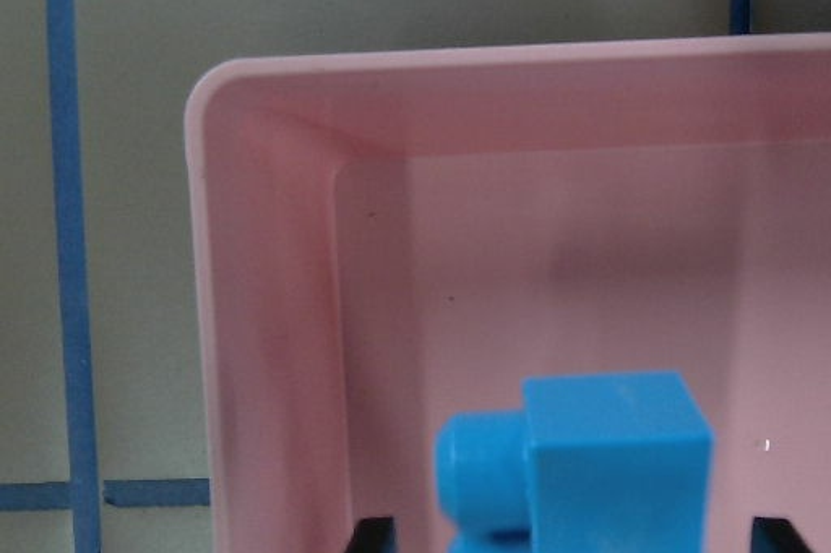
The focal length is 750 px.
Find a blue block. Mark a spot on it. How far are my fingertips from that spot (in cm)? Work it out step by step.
Where the fingertips would meet: at (582, 542), depth ≈ 16.0 cm
Blue block: at (575, 495), depth ≈ 18.2 cm
Forward = object depth - fingertip depth = 18.2 - 16.0 = 2.2 cm
Right of the fingertips ≈ 0.0 cm
Down from the fingertips ≈ -0.4 cm
Distance = √(forward² + right² + down²) = √(2.2² + 0.0² + (-0.4)²) = 2.2 cm
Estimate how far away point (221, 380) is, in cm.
18.6
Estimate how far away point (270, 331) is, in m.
0.220
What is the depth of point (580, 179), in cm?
28.9
